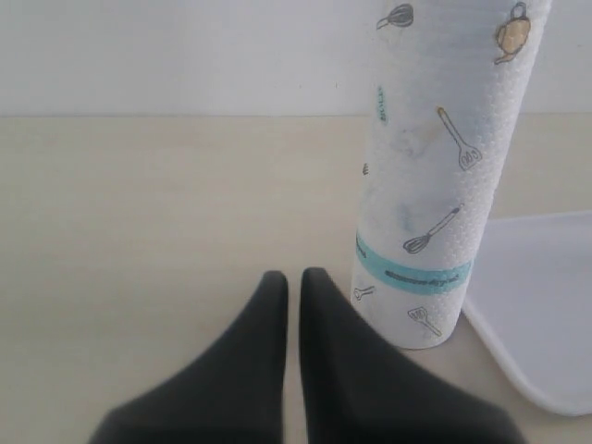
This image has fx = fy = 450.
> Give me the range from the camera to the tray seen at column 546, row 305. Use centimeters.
Approximately 36.2 cm.
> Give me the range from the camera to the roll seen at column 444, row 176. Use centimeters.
Approximately 24.7 cm.
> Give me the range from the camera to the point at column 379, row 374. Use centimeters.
Approximately 6.9 cm.
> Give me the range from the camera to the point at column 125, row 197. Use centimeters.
Approximately 48.0 cm.
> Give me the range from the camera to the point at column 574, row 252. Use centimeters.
Approximately 41.9 cm.
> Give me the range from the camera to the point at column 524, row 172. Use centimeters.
Approximately 55.0 cm.
